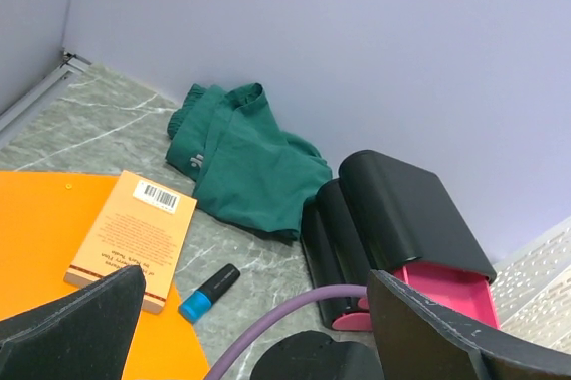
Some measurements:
- To get my fingers lined up with the orange folder, which way and how far do I move sideways? (in millimetres) Positive means right.
= -267
- how much further forward from the fingertips to the orange folder
(in millimetres)
= 188
